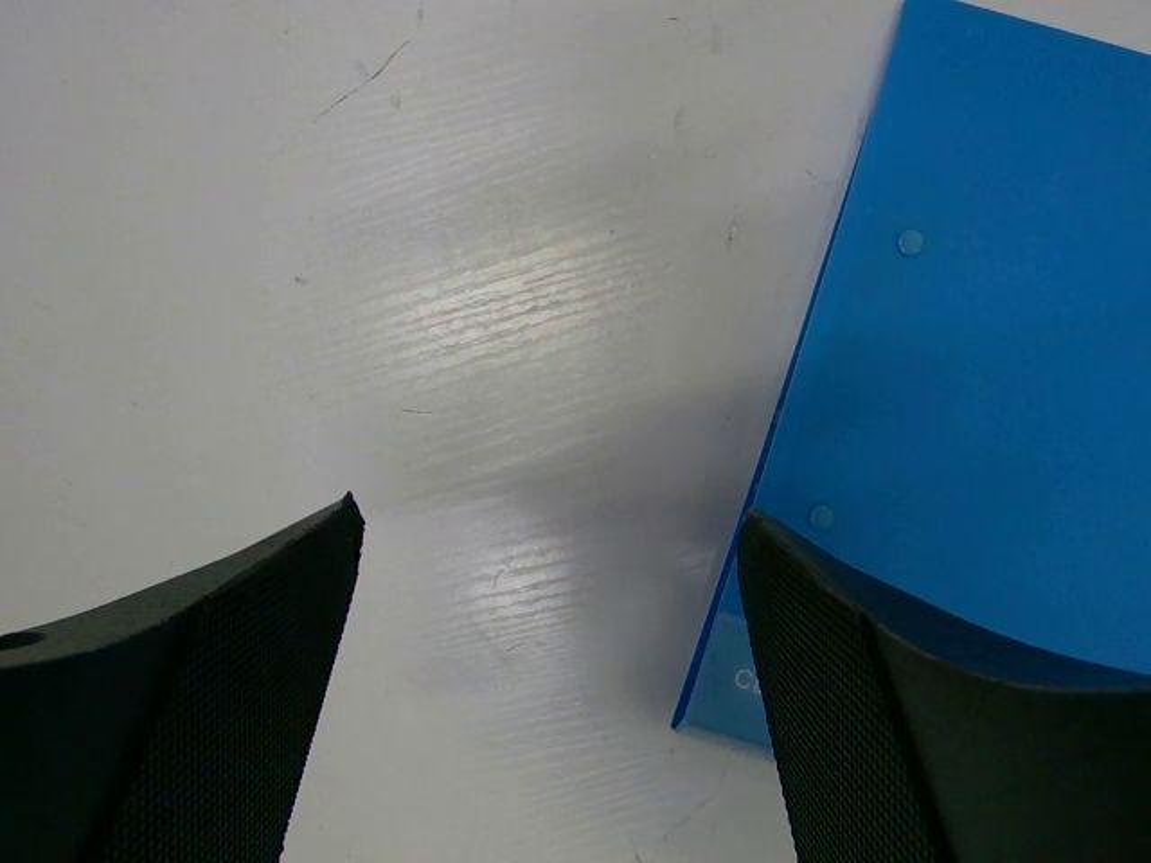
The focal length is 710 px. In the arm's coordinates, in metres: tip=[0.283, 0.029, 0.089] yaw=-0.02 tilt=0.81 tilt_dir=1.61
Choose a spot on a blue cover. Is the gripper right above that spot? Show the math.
Blue cover: pixel (957, 448)
Where the gripper would land: (574, 471)
Error right in the image ~ 0.119 m
Error up in the image ~ 0.009 m
Image right, in the arm's axes = (cos(yaw), sin(yaw)) = (cos(-0.02), sin(-0.02)) = (1.000, -0.020)
Image up, in the arm's axes = (-sin(yaw), cos(yaw)) = (0.020, 1.000)
Move = error right * image right + error up * image up = 0.119 * (1.000, -0.020) + 0.009 * (0.020, 1.000) = (0.119, 0.007) m
Target = tip + move = (0.283, 0.029) + (0.119, 0.007) = (0.402, 0.036) m
Distance to move = sqrt(0.119**2 + 0.007**2) = 0.119 m
Lined up (within 0.02 m)? 0.119 >= 0.02, so no
